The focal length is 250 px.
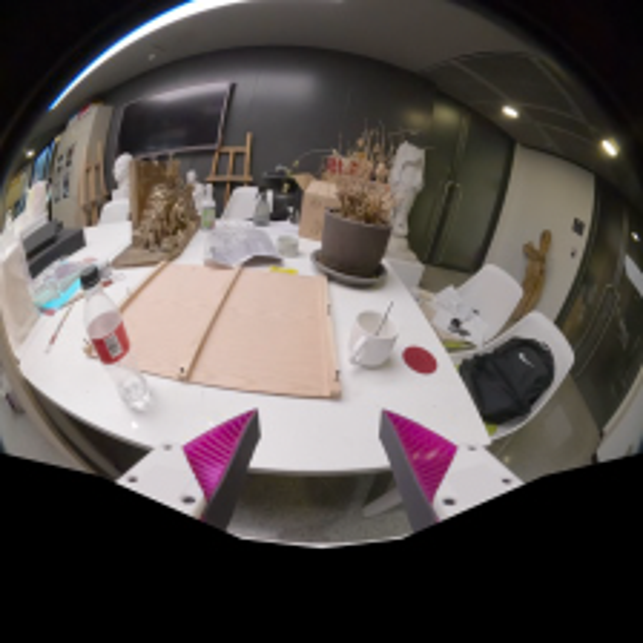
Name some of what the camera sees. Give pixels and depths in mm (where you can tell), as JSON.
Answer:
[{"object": "small clear glass", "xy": [136, 388]}, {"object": "white table", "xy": [302, 426], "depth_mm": 371}, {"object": "clear water bottle", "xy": [110, 334]}, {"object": "black bag", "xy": [515, 377], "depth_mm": 730}, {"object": "red coaster", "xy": [420, 363], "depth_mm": 541}, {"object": "potted plant", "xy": [354, 236], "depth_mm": 707}]

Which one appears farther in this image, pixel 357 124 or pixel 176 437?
pixel 357 124

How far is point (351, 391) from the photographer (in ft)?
1.462

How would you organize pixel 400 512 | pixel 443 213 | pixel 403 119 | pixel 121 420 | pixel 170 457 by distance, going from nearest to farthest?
pixel 170 457 → pixel 121 420 → pixel 400 512 → pixel 403 119 → pixel 443 213

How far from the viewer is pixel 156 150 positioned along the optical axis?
1759 millimetres

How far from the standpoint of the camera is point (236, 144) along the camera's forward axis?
6.664ft

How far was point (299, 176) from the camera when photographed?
0.993 metres

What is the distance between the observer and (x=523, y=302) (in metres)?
2.635

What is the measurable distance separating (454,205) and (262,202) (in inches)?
117.49

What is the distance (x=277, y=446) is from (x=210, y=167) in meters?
2.822

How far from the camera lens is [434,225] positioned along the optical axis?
3.090 m

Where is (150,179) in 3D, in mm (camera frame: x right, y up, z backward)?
(-714, 583, -717)

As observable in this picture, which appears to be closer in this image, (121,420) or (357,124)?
(121,420)

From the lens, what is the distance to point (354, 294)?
0.750 meters

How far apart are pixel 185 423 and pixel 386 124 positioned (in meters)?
3.075

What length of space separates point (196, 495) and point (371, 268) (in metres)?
0.792

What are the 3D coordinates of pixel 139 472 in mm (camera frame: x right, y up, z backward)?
(-73, -60, -63)

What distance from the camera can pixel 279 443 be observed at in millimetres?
339
